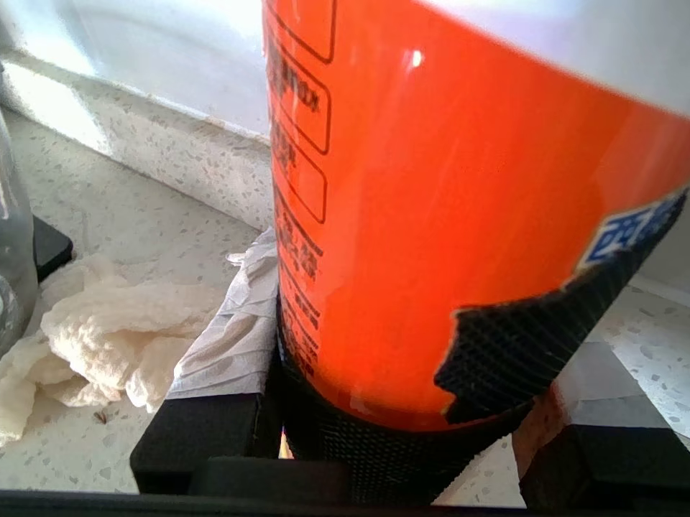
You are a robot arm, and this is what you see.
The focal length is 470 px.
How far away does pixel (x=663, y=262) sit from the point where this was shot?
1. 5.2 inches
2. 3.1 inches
1. 5.2 inches
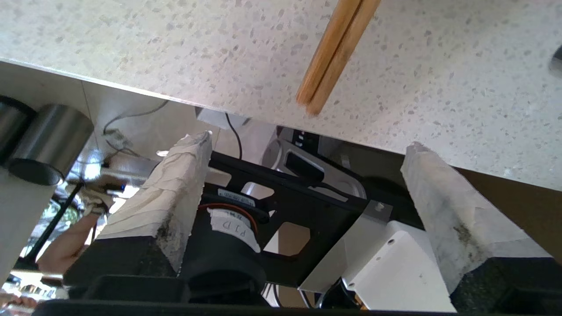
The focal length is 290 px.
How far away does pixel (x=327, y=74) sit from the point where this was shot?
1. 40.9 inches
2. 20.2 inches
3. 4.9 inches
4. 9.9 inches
3. 4.9 inches
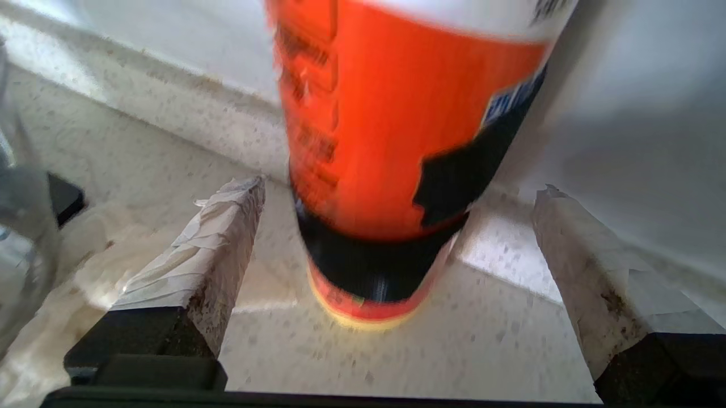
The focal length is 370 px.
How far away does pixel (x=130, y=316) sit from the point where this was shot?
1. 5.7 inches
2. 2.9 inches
2. 2.9 inches
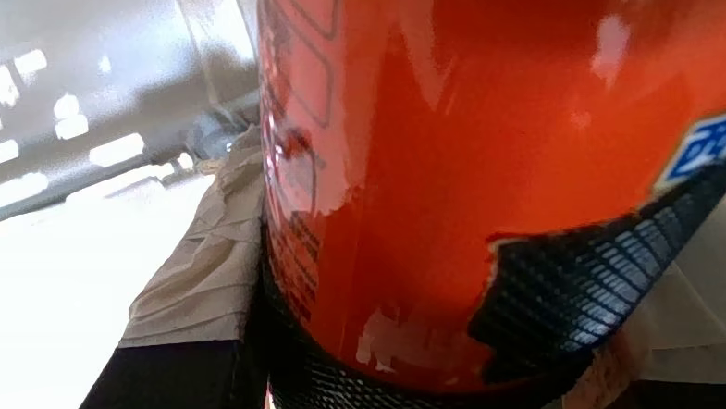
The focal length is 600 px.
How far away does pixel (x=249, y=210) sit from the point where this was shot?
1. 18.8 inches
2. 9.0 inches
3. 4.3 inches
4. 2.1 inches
3. 4.3 inches
